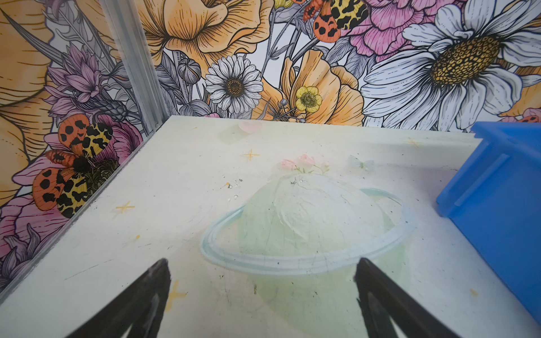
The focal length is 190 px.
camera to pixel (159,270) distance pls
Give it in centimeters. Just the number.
8.5
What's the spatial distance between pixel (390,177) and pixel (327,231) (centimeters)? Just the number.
15.7
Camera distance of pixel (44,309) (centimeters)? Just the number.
16.9
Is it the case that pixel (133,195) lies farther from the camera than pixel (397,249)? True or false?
True.
